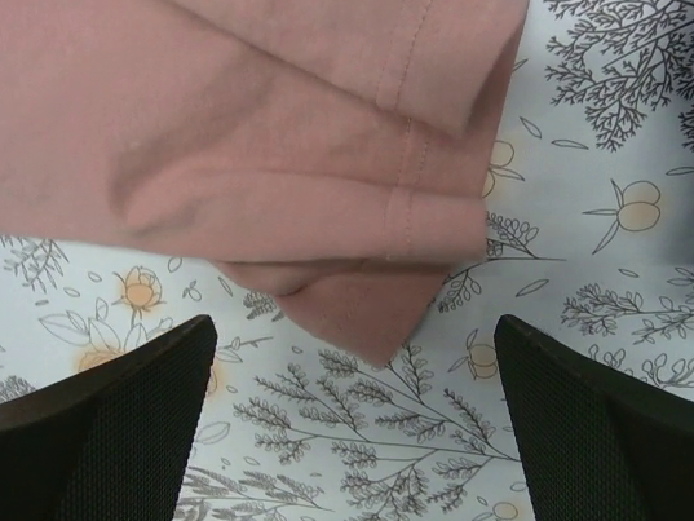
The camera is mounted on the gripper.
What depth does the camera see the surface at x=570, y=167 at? roughly 14.4cm
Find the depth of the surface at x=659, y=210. roughly 14.1cm
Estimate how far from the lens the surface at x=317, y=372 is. roughly 19.4cm
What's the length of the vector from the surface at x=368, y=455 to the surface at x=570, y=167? roughly 13.2cm
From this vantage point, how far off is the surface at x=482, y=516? roughly 19.7cm
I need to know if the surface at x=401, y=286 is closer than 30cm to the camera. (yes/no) yes
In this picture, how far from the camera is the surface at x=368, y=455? roughly 20.1cm
